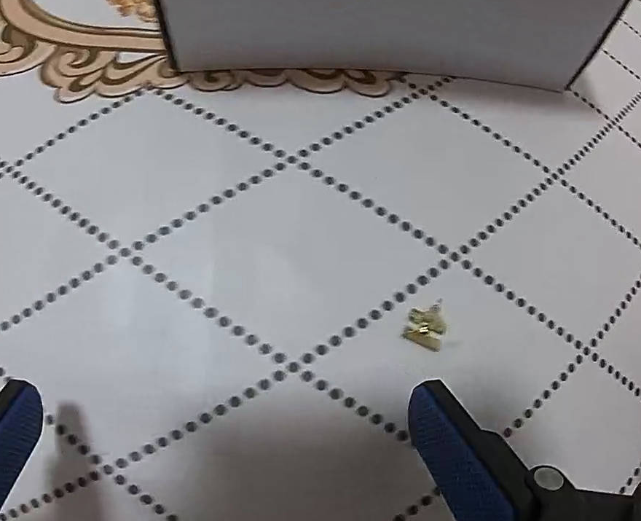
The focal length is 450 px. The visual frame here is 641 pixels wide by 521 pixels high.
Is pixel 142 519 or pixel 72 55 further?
pixel 72 55

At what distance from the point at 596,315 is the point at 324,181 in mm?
112

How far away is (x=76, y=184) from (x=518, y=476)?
152 mm

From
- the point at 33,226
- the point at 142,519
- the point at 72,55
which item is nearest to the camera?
the point at 142,519

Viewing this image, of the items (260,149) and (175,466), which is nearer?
(175,466)

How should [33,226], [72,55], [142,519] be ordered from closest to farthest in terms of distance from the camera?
[142,519] < [33,226] < [72,55]

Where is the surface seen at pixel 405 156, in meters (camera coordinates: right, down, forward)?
(0.031, -0.036, 0.152)

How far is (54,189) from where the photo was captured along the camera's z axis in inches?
5.24

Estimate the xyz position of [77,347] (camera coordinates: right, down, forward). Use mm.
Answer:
(-72, 27, 118)

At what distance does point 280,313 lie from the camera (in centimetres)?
13.0

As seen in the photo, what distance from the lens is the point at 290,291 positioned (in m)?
0.13

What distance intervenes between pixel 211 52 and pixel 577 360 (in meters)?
0.17

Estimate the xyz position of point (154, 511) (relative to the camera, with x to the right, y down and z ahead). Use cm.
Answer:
(-4.4, 7.2, 10.6)

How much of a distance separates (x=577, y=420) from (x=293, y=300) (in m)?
0.11

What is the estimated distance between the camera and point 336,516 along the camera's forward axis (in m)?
0.11

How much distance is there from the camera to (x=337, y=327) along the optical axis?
0.428 ft

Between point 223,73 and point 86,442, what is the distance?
0.14m

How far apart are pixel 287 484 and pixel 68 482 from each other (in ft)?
0.21

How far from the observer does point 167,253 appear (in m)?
0.13

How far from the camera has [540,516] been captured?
0.06 metres

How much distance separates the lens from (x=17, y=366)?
11.3 cm

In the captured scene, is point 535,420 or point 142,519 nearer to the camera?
point 142,519

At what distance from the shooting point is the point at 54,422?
0.11 metres
